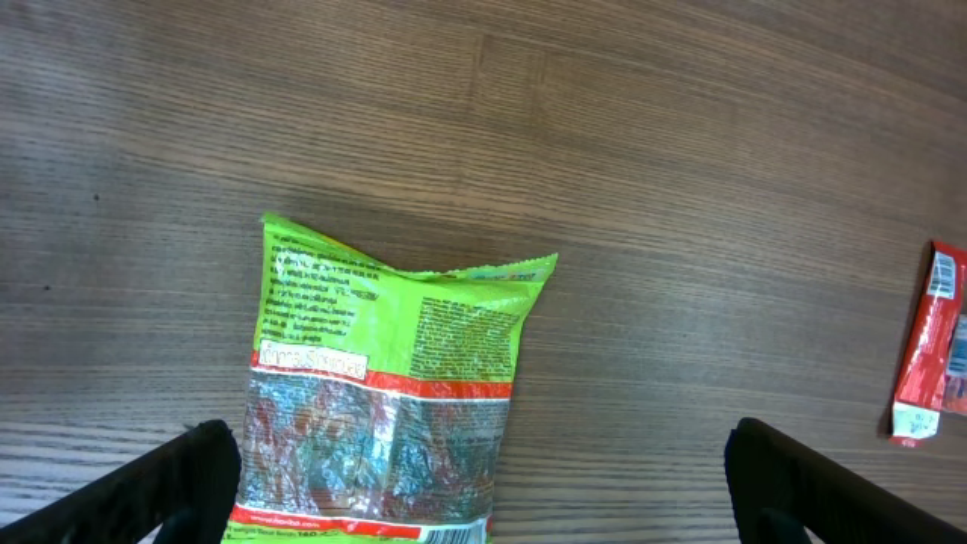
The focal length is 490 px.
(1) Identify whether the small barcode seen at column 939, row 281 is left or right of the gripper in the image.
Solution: Pretty sure it's right.
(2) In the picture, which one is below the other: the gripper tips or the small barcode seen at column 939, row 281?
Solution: In the picture, the gripper tips are below the small barcode seen at column 939, row 281.
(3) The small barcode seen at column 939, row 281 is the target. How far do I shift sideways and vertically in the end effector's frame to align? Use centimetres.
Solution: In the end effector's frame, pointing the fingers straight at the small barcode seen at column 939, row 281 calls for a shift of 33.9 cm to the right and 9.3 cm down.
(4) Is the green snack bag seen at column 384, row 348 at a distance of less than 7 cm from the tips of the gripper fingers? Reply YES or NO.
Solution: NO.
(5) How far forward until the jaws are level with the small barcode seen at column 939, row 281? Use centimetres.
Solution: 25.3 cm from the fingertips.
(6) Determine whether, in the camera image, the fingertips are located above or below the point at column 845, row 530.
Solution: In the camera image, the fingertips are above the point at column 845, row 530.
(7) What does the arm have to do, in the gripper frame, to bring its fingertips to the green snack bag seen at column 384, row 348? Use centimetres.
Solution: The gripper should go 4.7 cm to the left, 6.0 cm down and 12.0 cm forward.
